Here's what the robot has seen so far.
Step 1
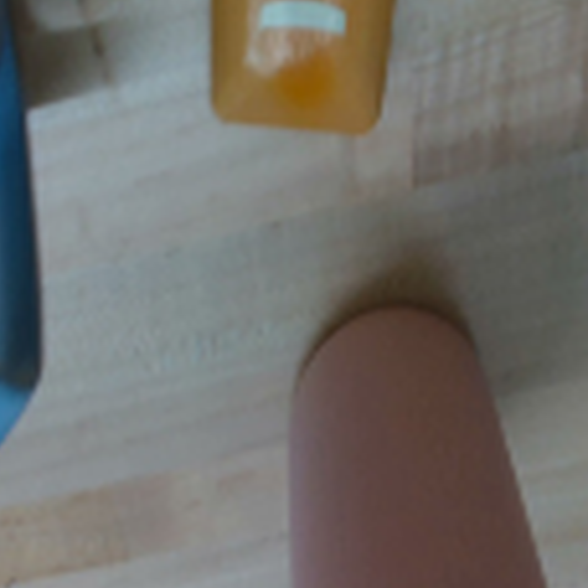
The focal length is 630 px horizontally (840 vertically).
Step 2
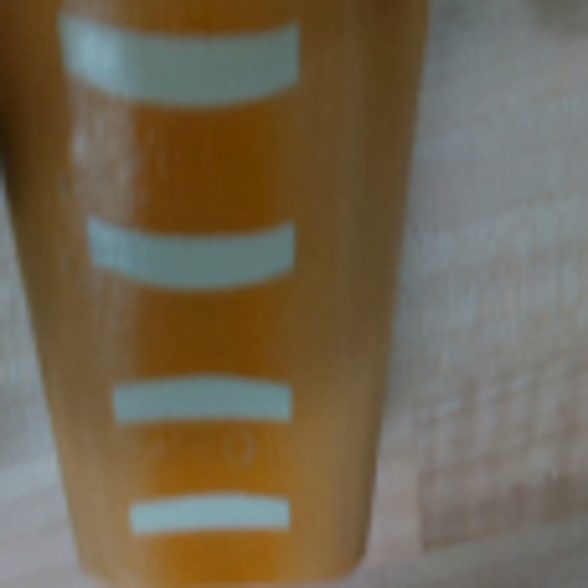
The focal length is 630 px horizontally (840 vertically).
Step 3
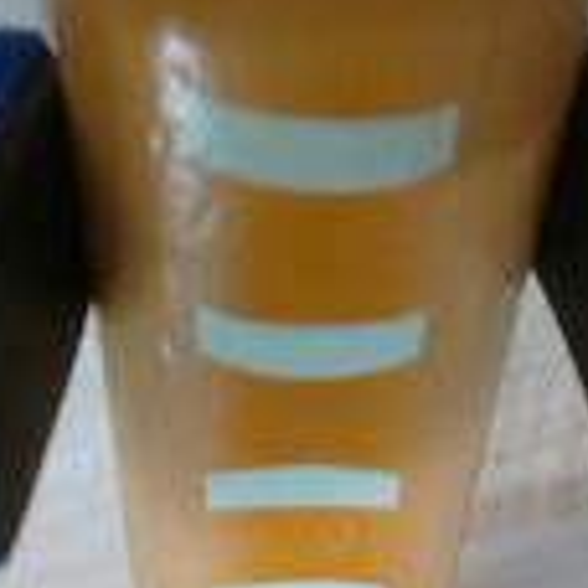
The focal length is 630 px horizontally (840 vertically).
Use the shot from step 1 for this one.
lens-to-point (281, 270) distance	199 millimeters
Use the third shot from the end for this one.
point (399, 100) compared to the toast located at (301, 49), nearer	the toast located at (301, 49)
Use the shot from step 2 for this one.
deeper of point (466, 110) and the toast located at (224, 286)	point (466, 110)
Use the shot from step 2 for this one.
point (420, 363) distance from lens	97 millimeters
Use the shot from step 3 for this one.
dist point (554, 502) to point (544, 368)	25 millimeters
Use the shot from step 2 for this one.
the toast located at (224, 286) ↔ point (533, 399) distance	64 millimeters
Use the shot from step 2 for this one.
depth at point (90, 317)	60 millimeters
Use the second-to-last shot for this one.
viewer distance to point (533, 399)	102 millimeters
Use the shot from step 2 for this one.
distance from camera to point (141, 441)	65 millimeters
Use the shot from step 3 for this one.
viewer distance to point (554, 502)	112 millimeters
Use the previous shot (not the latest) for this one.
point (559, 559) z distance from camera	120 millimeters
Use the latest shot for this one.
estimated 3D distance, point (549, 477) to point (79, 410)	77 millimeters
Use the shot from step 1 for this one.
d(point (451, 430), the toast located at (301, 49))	84 millimeters
